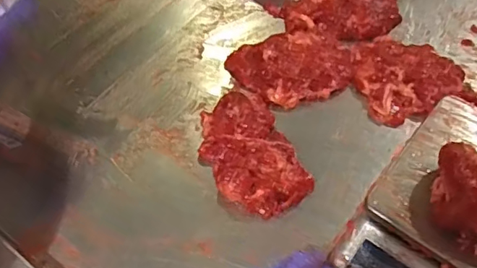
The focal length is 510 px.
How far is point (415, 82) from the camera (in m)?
0.720
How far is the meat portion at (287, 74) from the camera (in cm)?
73.9
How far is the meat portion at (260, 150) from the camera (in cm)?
66.4
